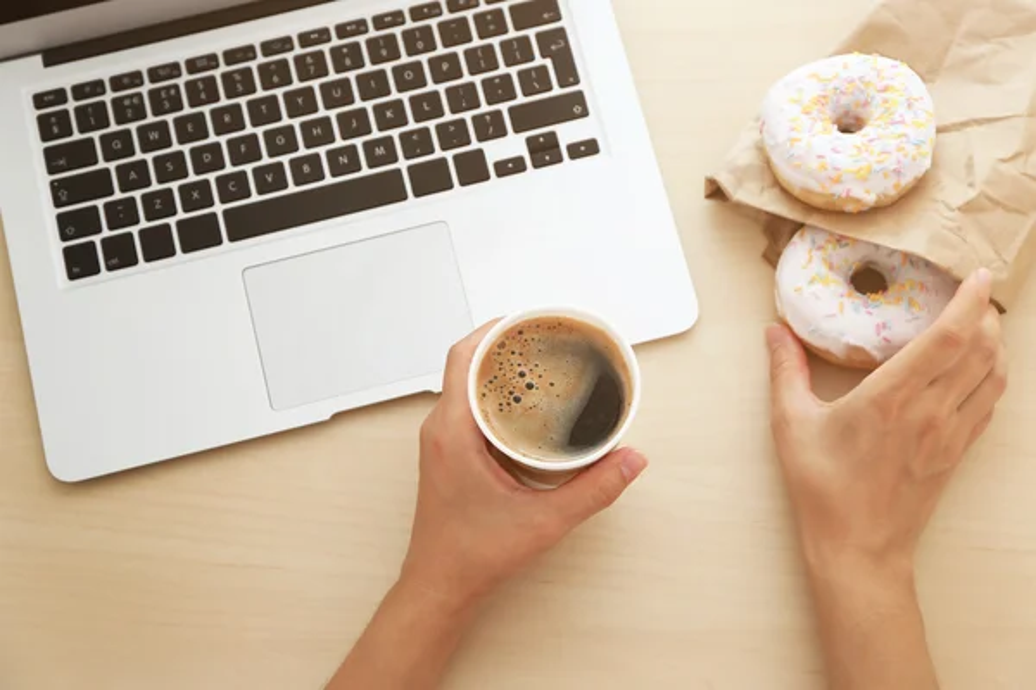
Question: What's the grasp width for the white paper cup at column 534, row 464?
1: 6.1 centimetres
2: 8.5 centimetres
Answer: 2: 8.5 centimetres

Question: From the camera, how far is the keyboard key at column 315, row 206?
1: 176.4 centimetres
2: 82.8 centimetres
3: 120.8 centimetres
Answer: 2: 82.8 centimetres

Question: For this image, determine the depth of the frosted donut at column 850, row 131.
1: 49.3 centimetres
2: 29.3 centimetres
3: 82.7 centimetres
Answer: 3: 82.7 centimetres

Question: How wide should I open the fingers to get around the frosted donut at column 850, row 131?
1: 16.8 centimetres
2: 8.3 centimetres
Answer: 2: 8.3 centimetres

